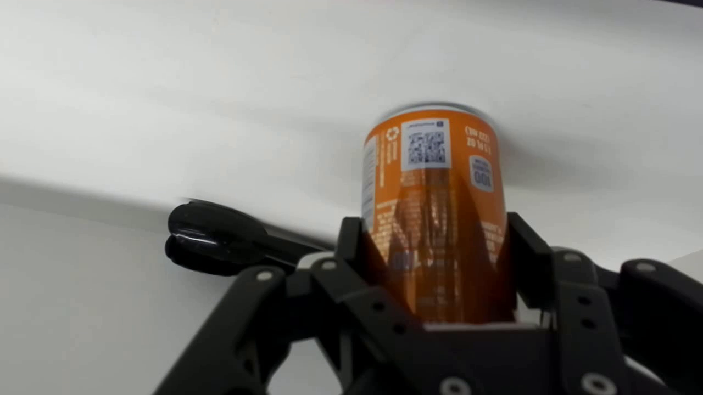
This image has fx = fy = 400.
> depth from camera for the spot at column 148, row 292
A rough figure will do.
36 cm
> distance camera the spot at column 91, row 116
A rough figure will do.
21 cm
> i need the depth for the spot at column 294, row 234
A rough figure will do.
32 cm
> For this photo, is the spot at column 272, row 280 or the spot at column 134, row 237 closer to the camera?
The spot at column 272, row 280
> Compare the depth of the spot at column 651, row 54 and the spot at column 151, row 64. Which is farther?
The spot at column 151, row 64
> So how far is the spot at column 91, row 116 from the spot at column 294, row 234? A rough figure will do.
16 cm
